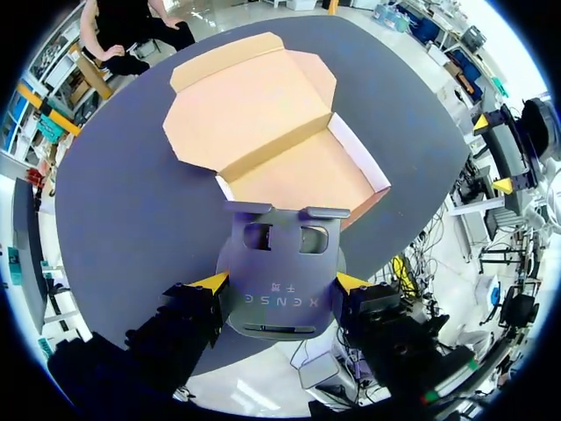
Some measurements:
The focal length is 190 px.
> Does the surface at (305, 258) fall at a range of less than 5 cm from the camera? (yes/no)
No.
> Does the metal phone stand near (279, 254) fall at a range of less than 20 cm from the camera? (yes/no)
Yes.
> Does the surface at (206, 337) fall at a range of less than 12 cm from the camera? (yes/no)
Yes.
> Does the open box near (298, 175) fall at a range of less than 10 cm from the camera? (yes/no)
No.
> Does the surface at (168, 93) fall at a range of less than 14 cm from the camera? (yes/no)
No.
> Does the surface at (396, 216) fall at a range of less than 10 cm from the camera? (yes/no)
No.
